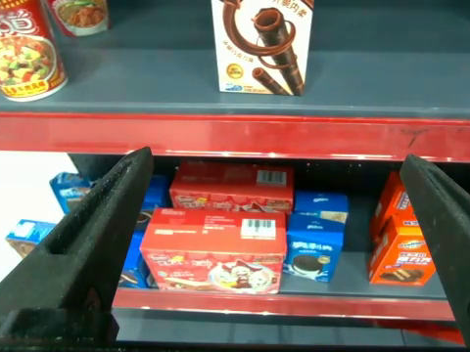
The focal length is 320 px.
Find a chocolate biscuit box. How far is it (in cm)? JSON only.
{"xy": [261, 25], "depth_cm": 27.2}
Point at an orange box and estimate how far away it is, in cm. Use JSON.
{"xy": [400, 264], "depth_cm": 55.8}
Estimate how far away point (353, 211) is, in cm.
70.2
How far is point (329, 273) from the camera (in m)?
0.58
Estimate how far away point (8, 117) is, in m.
0.30
